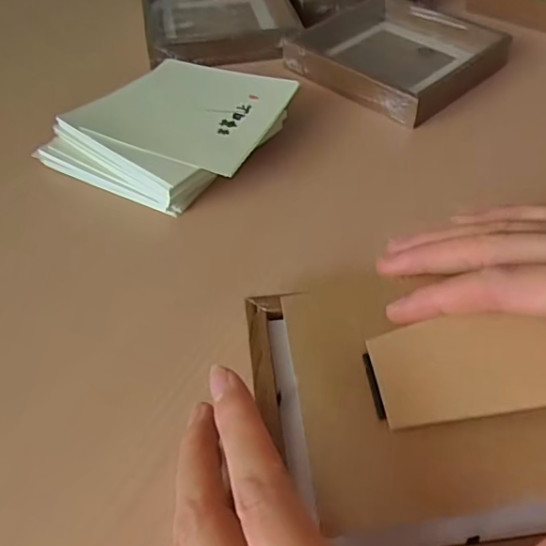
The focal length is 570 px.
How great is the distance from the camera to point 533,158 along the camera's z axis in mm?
480

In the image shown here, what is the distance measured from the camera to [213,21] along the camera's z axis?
514 millimetres

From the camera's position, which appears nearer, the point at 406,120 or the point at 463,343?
the point at 463,343

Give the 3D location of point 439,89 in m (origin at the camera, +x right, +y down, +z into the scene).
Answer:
(0.111, -0.122, 0.377)

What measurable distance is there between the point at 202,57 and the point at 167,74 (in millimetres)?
72

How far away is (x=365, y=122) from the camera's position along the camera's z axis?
0.394 meters

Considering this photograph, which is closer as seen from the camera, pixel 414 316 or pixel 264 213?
pixel 414 316

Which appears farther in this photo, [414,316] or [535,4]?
[535,4]

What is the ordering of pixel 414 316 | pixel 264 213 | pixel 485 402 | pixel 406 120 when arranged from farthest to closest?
pixel 406 120
pixel 264 213
pixel 414 316
pixel 485 402

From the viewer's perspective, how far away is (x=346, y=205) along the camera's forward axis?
0.350m

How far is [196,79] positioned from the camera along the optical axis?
37.1 cm

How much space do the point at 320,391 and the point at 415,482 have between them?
4.7 cm

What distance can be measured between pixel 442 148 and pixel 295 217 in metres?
0.192

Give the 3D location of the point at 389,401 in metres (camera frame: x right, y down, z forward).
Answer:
(0.041, 0.046, 0.200)

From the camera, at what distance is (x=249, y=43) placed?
1.400 feet

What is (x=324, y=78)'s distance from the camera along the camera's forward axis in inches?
16.12

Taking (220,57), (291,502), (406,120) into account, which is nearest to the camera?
(291,502)

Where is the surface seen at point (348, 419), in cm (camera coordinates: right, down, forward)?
(2.8, 5.3, 20.5)

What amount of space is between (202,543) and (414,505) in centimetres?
7.0

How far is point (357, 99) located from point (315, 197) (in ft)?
0.319

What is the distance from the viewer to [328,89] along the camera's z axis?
407 mm

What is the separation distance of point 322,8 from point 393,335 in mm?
344

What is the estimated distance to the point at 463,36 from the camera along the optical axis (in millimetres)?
425
